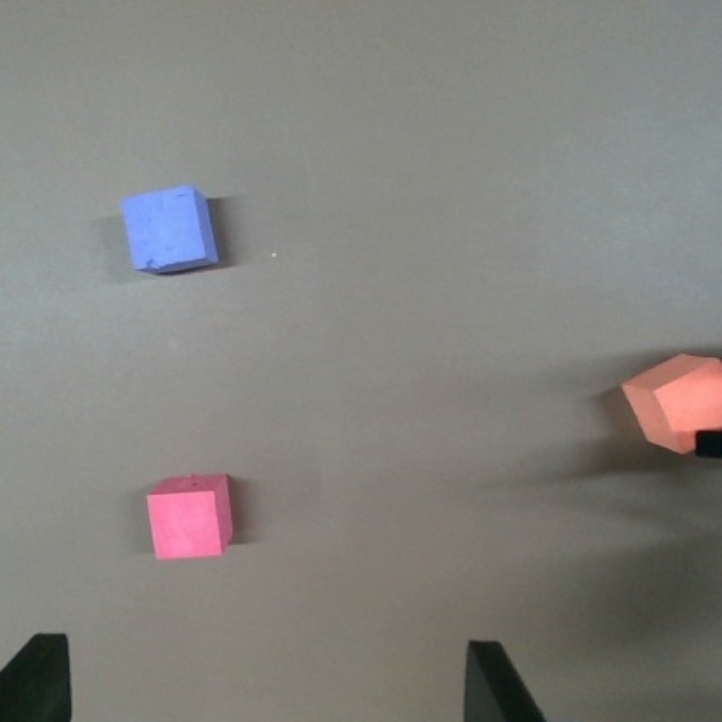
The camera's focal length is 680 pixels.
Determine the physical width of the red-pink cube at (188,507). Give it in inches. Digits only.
2.8
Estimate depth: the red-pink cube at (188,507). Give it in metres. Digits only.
0.583
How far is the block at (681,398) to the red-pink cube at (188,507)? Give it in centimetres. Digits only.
42.1
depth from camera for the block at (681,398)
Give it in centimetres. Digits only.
54.6
